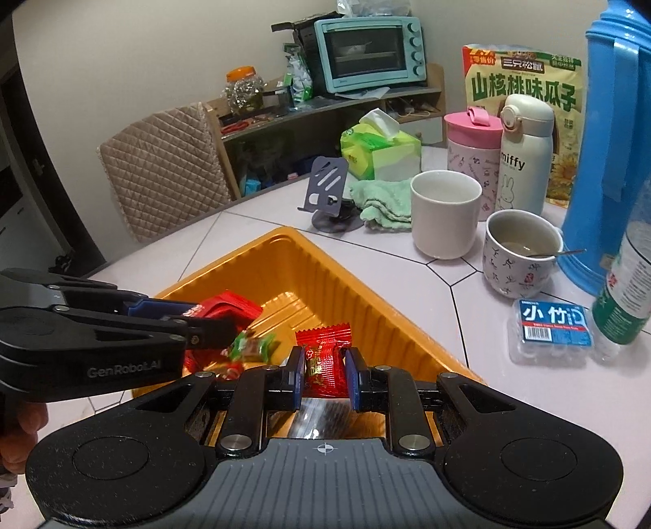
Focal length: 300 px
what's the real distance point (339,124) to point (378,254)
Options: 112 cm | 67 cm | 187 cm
112 cm
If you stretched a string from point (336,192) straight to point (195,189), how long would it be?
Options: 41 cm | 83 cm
83 cm
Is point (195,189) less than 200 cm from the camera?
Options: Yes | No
Yes
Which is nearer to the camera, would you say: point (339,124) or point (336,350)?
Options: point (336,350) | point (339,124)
point (336,350)
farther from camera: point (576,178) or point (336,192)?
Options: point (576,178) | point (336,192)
point (336,192)
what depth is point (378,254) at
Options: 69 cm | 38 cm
38 cm
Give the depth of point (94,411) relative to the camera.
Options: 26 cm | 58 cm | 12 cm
26 cm
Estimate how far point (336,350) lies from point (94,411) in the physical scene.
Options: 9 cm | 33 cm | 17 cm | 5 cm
33 cm
